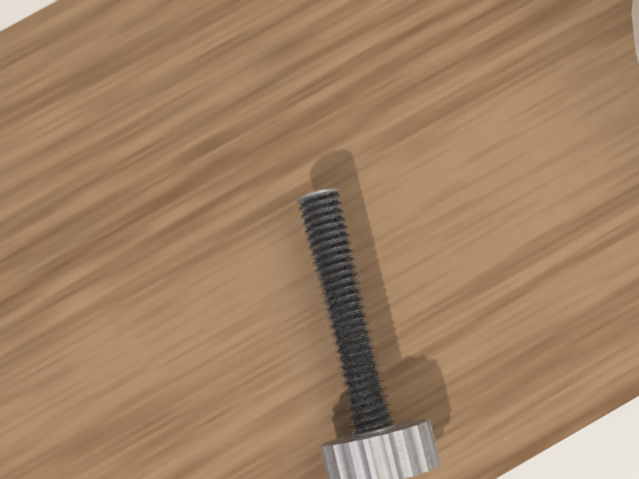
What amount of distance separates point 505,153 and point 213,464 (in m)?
0.15

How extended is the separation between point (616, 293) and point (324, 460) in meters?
0.12

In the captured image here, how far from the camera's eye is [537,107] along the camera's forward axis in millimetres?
422

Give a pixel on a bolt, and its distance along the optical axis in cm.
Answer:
(375, 433), 38.4 cm

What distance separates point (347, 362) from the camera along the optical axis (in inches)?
15.34

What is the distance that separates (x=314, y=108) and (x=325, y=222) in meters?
0.05

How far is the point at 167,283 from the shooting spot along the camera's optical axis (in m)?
0.41

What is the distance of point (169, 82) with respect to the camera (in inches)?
16.62

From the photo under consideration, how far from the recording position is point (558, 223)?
0.42 metres

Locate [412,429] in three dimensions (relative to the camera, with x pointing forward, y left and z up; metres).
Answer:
(0.377, -0.031, -0.062)

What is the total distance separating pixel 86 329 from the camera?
41.3 centimetres

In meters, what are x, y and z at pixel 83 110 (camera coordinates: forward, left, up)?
(0.421, 0.086, 0.047)

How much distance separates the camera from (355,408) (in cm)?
38.8

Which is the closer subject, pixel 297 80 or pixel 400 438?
pixel 400 438

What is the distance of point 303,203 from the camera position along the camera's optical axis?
1.302 ft

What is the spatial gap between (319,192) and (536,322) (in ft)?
0.31

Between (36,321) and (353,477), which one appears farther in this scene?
(36,321)
